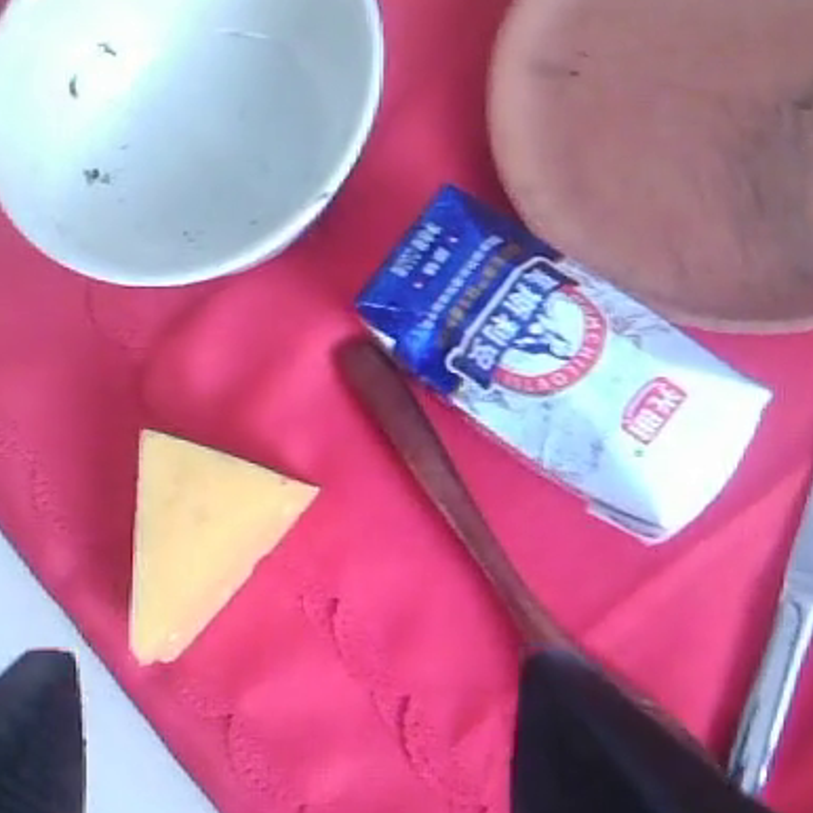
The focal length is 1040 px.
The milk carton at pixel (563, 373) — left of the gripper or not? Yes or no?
no
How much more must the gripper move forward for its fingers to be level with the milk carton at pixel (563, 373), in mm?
155 mm
